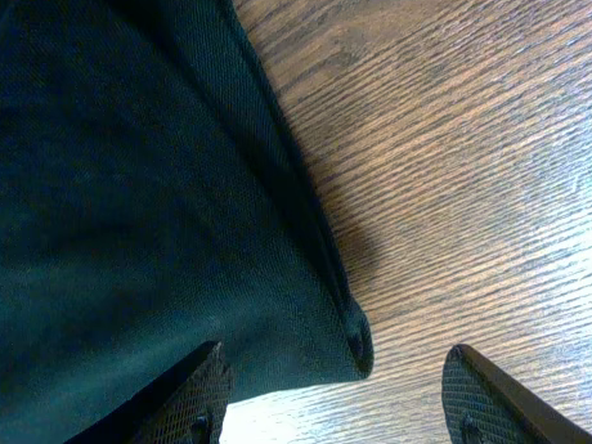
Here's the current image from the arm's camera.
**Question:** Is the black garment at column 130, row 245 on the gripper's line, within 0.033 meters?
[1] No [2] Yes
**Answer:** 1

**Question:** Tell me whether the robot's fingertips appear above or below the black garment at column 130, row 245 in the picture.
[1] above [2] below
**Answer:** 2

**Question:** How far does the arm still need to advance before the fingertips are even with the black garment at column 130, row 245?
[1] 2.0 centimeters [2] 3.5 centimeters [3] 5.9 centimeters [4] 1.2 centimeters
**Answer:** 3

